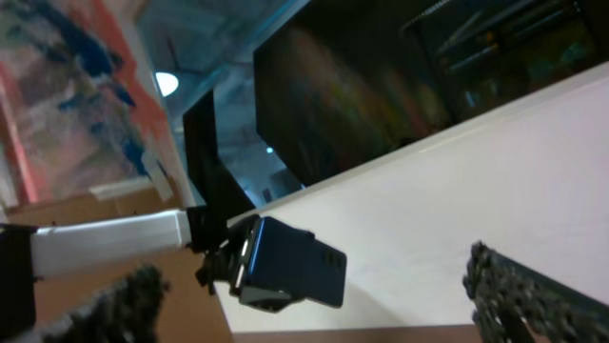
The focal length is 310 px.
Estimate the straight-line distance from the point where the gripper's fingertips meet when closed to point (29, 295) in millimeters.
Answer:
353

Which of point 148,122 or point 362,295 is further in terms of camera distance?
point 148,122

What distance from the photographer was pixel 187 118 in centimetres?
188.3

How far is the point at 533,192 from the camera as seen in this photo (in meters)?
0.517

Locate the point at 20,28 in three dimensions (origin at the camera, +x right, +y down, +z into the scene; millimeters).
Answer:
(-953, -482, 1041)

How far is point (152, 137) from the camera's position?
1199 millimetres

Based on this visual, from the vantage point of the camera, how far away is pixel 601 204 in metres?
0.468

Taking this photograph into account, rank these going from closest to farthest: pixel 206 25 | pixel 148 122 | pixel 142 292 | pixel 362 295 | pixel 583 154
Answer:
pixel 142 292
pixel 583 154
pixel 362 295
pixel 148 122
pixel 206 25

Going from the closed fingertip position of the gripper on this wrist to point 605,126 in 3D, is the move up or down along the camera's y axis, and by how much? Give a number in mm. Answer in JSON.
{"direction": "up", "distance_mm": 100}

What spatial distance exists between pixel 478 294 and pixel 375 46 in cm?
129.9

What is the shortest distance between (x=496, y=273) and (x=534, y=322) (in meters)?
0.014

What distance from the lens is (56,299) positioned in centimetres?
78.8

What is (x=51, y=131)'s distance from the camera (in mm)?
987

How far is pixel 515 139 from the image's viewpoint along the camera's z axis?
523 millimetres

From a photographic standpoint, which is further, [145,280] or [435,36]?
[435,36]

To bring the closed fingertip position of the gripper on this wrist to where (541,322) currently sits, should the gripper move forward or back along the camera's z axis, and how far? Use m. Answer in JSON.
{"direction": "back", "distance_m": 0.030}

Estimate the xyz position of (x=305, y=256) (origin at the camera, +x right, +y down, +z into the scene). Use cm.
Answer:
(0.6, 10.9, 39.0)

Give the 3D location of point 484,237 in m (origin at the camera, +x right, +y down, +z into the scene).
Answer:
(0.341, 0.125, 0.570)

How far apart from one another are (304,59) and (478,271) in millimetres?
1465

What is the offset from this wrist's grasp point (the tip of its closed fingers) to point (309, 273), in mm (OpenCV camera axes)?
(11, 95, 292)

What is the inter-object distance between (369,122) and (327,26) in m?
0.470

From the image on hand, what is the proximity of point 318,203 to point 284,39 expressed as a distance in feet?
3.349

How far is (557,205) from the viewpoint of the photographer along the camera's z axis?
0.500 meters

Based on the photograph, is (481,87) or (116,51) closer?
(481,87)

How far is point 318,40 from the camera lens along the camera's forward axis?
139.2 cm

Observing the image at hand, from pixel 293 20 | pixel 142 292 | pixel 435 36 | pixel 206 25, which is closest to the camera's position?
pixel 142 292

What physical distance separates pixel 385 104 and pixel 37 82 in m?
1.236
